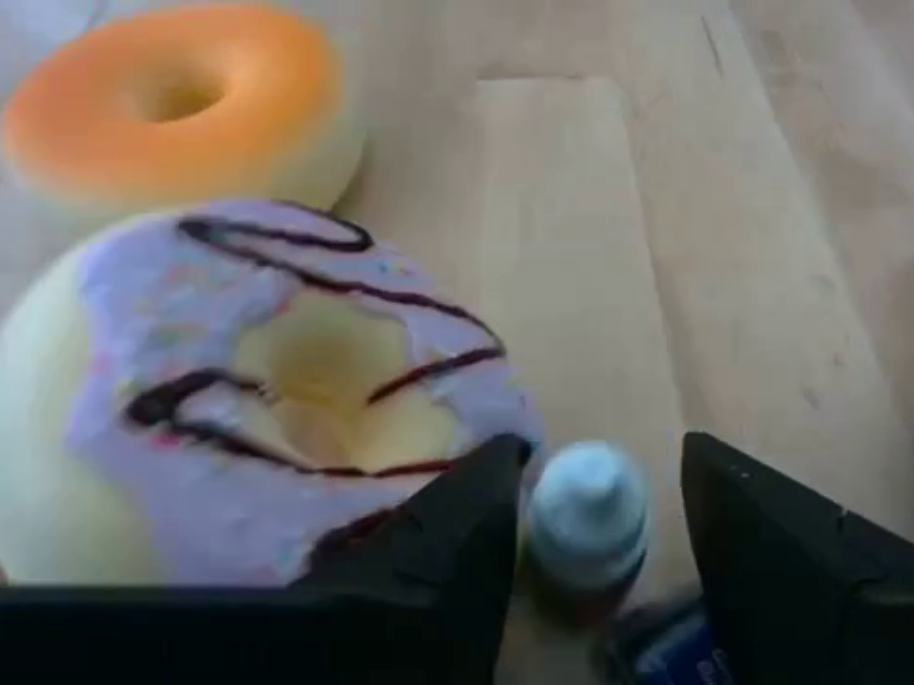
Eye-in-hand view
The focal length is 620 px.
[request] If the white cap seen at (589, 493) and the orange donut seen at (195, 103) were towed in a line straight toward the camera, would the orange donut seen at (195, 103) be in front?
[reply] no
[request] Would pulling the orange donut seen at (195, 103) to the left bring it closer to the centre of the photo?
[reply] no
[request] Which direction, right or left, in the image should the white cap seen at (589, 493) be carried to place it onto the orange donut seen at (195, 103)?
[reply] left
